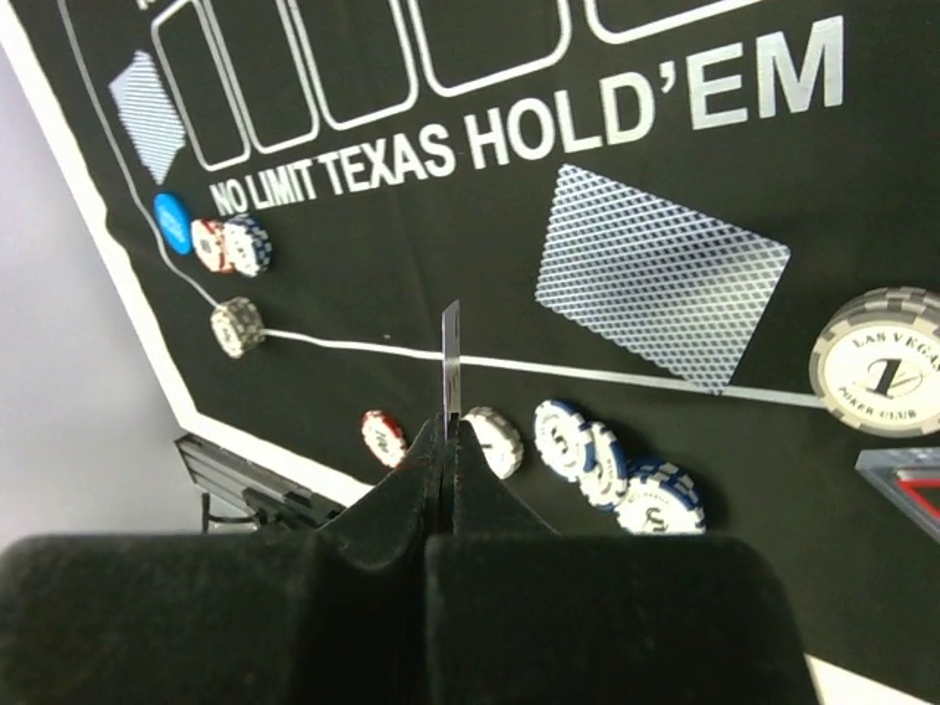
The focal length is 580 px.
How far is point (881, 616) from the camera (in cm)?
21.2
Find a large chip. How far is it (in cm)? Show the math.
Position in the image: (879, 363)
Opposite edges: (874, 291), (874, 434)
Size in pixels = 434 - 291 = 143 px
Real size ~ 4.3 cm
Depth = focal length * real size / size in pixels = 580 * 4.3 / 143 = 17.4 cm
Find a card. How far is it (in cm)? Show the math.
Position in the image: (654, 279)
Opposite edges: (545, 237), (758, 321)
Size in pixels = sqrt((758 - 545)**2 + (321 - 237)**2) = 229 px
Real size ~ 8.8 cm
Depth = focal length * real size / size in pixels = 580 * 8.8 / 229 = 22.3 cm
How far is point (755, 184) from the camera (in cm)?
17.8
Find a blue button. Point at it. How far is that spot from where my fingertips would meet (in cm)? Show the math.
Where the fingertips would meet: at (450, 432), depth ~ 14.9 cm
Blue button: at (174, 223), depth ~ 46.5 cm
Ahead = object depth - fingertip depth = 46.5 - 14.9 = 31.6 cm
Right of the fingertips ~ -23.7 cm
Down from the fingertips ~ -12.7 cm
Total distance = sqrt(ahead**2 + right**2 + down**2) = sqrt(31.6**2 + (-23.7)**2 + (-12.7)**2) = 41.5 cm
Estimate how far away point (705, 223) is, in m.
0.193
